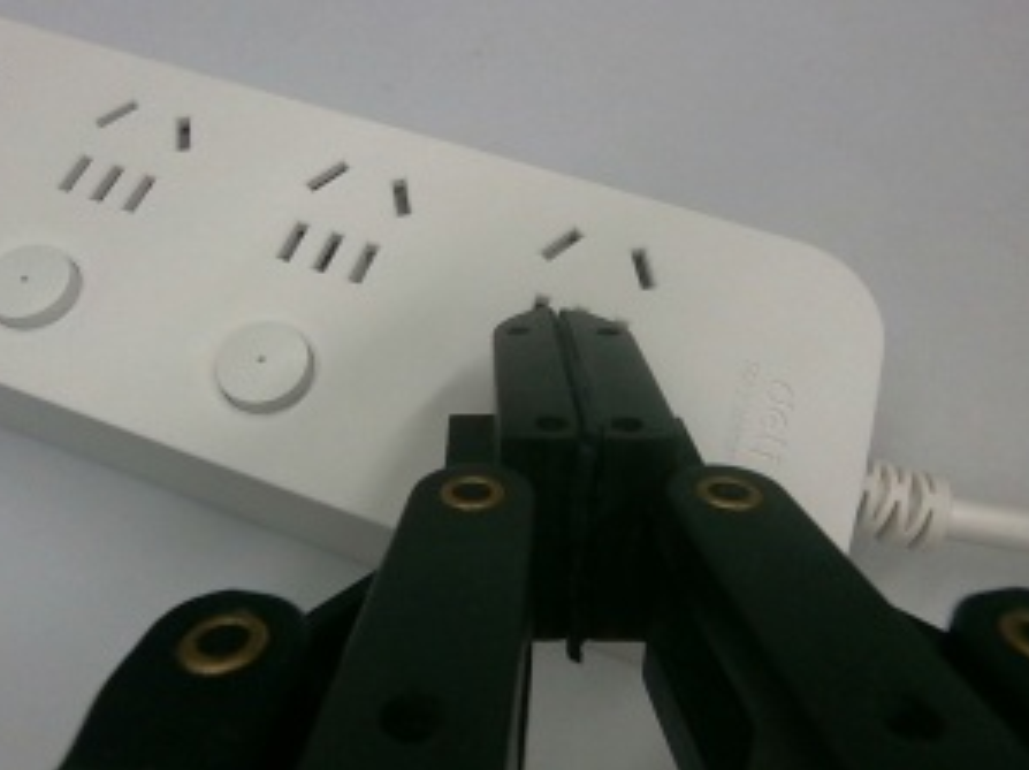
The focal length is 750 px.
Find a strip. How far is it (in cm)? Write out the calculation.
Location: (288, 222)
Endpoints: (253, 515), (363, 123)
Size in pixels = √((363 - 253)² + (515 - 123)²) = 407 px
Real size ≈ 7.1 cm
Distance = focal length · real size / size in pixels = 750 · 7.1 / 407 = 13.1 cm
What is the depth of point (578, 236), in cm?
12.5
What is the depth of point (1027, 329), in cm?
15.2
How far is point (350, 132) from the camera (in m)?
0.133
